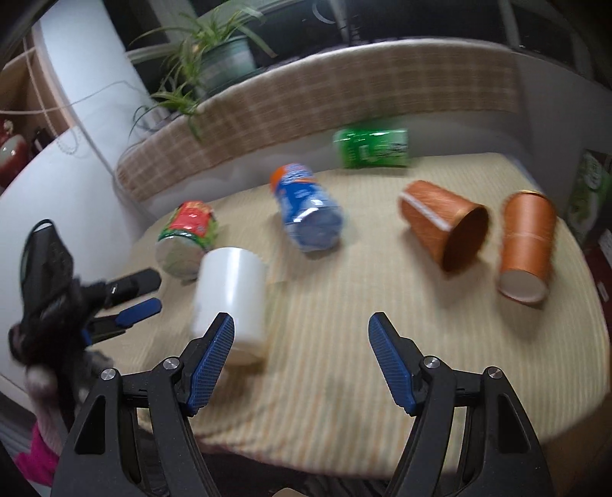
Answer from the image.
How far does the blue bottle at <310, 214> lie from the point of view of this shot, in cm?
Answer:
about 23.3 cm
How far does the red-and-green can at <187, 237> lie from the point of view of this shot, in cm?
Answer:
about 27.2 cm
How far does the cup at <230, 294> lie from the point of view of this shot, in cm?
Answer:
about 18.9 cm
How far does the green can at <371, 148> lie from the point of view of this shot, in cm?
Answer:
about 31.7 cm
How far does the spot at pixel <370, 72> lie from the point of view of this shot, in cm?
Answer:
about 27.1 cm
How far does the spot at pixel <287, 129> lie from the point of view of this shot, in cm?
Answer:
about 37.2 cm
